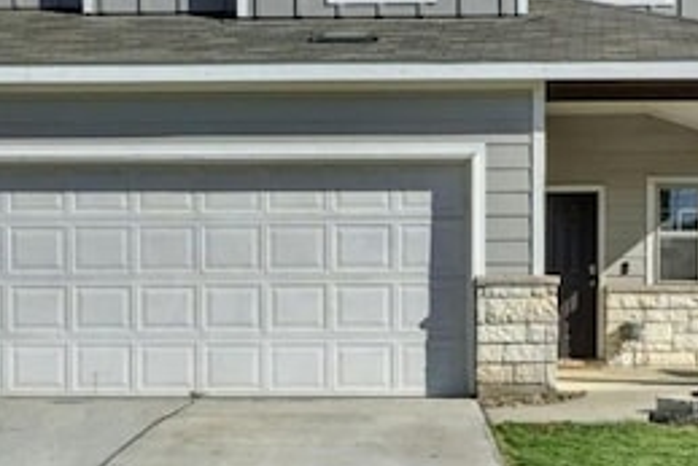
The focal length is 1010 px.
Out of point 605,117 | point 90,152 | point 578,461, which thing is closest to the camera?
point 578,461

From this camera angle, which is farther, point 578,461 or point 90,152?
point 90,152

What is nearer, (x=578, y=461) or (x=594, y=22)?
(x=578, y=461)

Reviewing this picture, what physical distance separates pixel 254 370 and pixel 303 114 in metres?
2.34

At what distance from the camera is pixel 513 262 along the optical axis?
9011 millimetres

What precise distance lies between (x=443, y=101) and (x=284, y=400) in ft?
9.89

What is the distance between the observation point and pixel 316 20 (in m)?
10.1

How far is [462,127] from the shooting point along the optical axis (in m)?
9.02

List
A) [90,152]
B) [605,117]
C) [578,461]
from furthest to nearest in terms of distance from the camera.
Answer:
[605,117], [90,152], [578,461]

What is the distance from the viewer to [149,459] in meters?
6.79

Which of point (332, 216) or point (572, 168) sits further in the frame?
point (572, 168)

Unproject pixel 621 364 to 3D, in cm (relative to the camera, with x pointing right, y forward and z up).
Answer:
(334, 1235, -160)

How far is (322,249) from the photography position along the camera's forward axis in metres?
9.21

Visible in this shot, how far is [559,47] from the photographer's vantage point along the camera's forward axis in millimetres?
8972

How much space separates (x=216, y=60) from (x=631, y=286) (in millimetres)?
6334

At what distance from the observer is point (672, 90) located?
9.25 meters

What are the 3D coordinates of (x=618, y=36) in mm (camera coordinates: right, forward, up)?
(2558, 9342, 1870)

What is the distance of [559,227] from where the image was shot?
12692 millimetres

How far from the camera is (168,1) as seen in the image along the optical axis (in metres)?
10.7

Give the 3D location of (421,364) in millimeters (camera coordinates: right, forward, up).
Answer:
(665, 9183, -1177)

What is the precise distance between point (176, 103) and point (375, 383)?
3098mm

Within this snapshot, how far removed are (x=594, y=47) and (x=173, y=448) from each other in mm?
5024

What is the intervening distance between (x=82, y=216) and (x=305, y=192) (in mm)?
2046
